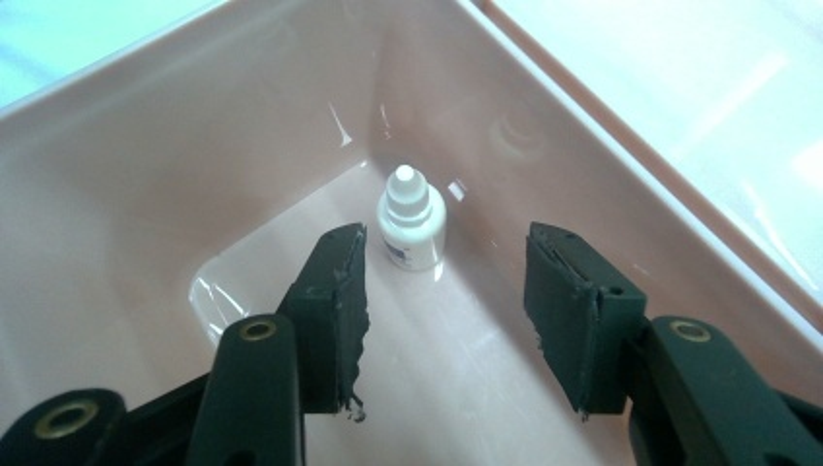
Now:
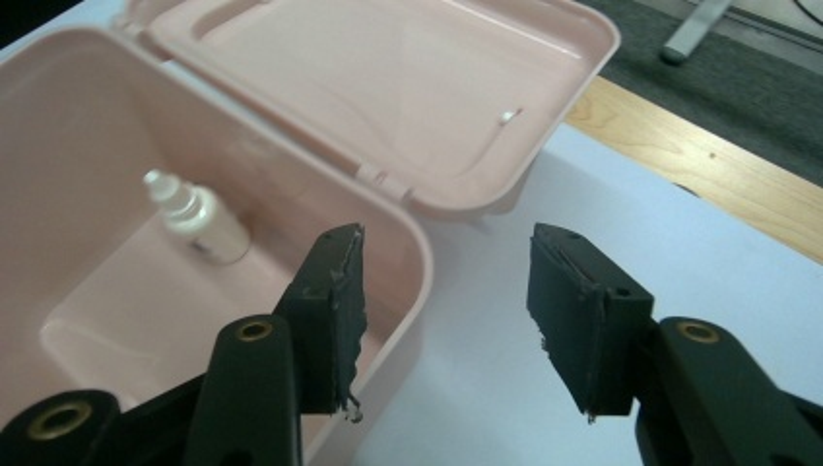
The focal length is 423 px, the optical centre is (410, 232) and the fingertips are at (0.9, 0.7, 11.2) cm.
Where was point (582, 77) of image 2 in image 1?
out of view
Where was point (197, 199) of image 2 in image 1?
[430, 206]
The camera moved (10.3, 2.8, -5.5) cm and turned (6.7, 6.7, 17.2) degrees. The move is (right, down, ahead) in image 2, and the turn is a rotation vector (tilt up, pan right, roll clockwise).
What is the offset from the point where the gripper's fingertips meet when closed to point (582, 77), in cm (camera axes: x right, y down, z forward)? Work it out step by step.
Match in image 1: out of view, so can't triangulate
Depth by eye ≈ 21.3 cm
Right of the camera = (x - centre x) · depth / focal length = (582 - 410) · 21.3 / 423 = 8.7 cm
Down from the camera = (y - centre y) · depth / focal length = (77 - 232) · 21.3 / 423 = -7.8 cm
Offset = (right, down, depth) - fingertips = (8.7, -7.8, 21.3) - (0.9, 0.7, 11.2) = (7.8, -8.5, 10.1) cm
Is that point where the fingertips would close? no
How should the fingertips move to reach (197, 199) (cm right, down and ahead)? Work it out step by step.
Match in image 1: (430, 206)
Lens distortion: small
Corrected for the turn = (430, 206) rotated by (-6.7, -6.7, -17.2) degrees = (380, 257)
Shift in x = 380 - 197 = 183 px
Pixels from centre = 380 - 410 = -30 px
Depth = (focal length · move right - pixels from centre · move ahead) / shift = (423 · 10.3 - (-30) · (-5.5)) / 183 = (4356.9 - 165) / 183 = 4191.9 / 183 = 22.9 cm
Right of the camera = (x - centre x) · depth / focal length = (197 - 410) · 22.9 / 423 = -11.5 cm
Down from the camera = (y - centre y) · depth / focal length = (199 - 232) · 22.9 / 423 = -1.8 cm
Offset = (right, down, depth) - fingertips = (-11.5, -1.8, 22.9) - (0.9, 0.7, 11.2) = (-12.4, -2.5, 11.7) cm
Is that point where the fingertips would close? no
